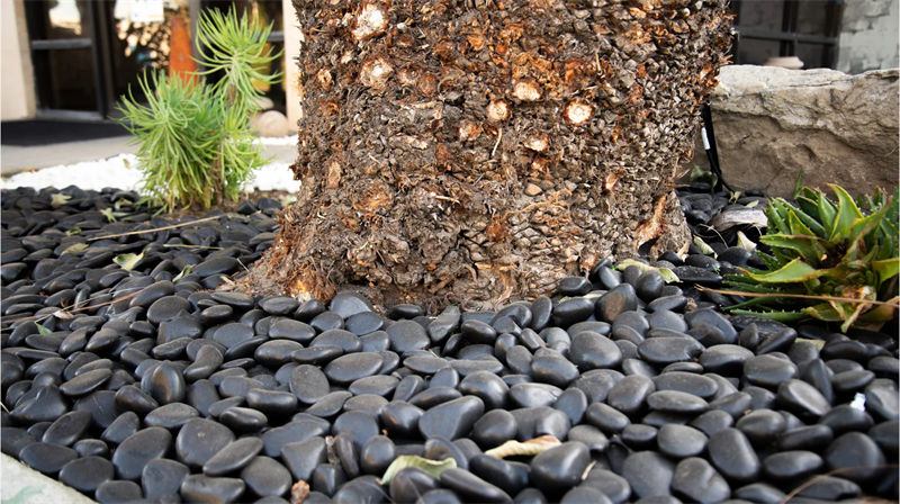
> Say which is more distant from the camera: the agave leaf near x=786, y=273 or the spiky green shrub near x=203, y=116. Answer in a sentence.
Depth comparison of the agave leaf near x=786, y=273 and the spiky green shrub near x=203, y=116: the farther is the spiky green shrub.
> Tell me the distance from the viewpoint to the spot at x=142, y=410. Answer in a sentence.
As far as I can tell, the spot at x=142, y=410 is 1.12 m from the camera.
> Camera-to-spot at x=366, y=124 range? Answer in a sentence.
Relative to the camera, the spot at x=366, y=124 sits at a depth of 1.29 m.
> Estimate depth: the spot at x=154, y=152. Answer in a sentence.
Seen from the camera, the spot at x=154, y=152 lies at a depth of 2.24 m.
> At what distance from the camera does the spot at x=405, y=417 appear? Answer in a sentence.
Measured from the camera, the spot at x=405, y=417 is 1.03 m away.
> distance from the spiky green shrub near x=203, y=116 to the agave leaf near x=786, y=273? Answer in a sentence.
The agave leaf near x=786, y=273 lies at a distance from the spiky green shrub near x=203, y=116 of about 1.57 m.
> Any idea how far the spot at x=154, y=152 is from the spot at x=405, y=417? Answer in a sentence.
The real-world distance between the spot at x=154, y=152 and the spot at x=405, y=417 is approximately 1.46 m.
